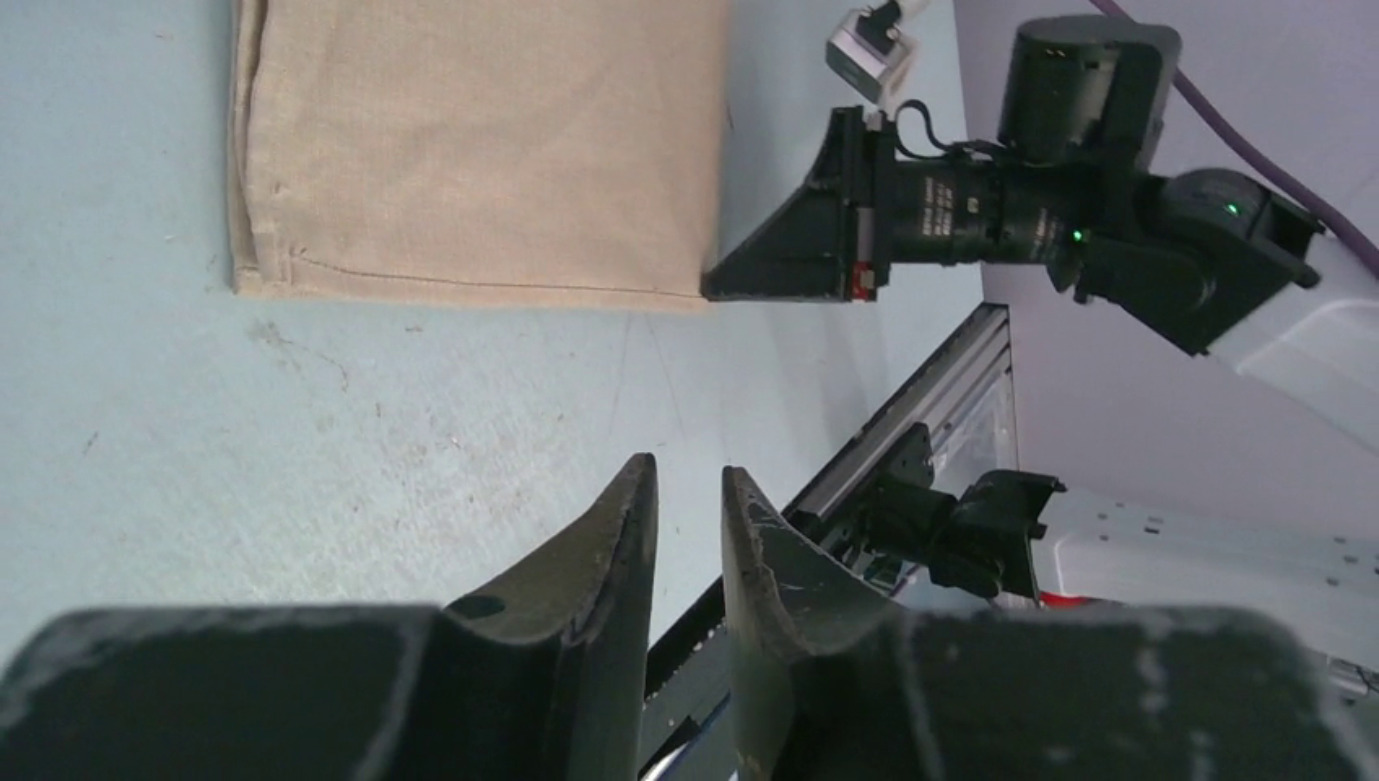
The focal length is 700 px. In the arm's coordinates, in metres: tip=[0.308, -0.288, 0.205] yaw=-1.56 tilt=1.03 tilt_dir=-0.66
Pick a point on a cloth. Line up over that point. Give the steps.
Cloth: pixel (475, 139)
Spot straight below the gripper: (347, 389)
Offset right in the picture ≈ 0.060 m
Offset up in the picture ≈ 0.105 m
Picture right, in the arm's axes = (cos(yaw), sin(yaw)) = (cos(-1.56), sin(-1.56)) = (0.011, -1.000)
Picture up, in the arm's axes = (-sin(yaw), cos(yaw)) = (1.000, 0.011)
Move = offset right · picture right + offset up · picture up = 0.060 · (0.011, -1.000) + 0.105 · (1.000, 0.011) = (0.106, -0.059) m
New position = tip + move = (0.308, -0.288) + (0.106, -0.059) = (0.414, -0.347) m
Distance to move = √(0.106² + (-0.059)²) = 0.121 m
Lined up before the move (within 0.02 m)? 0.121 ≥ 0.02, so no
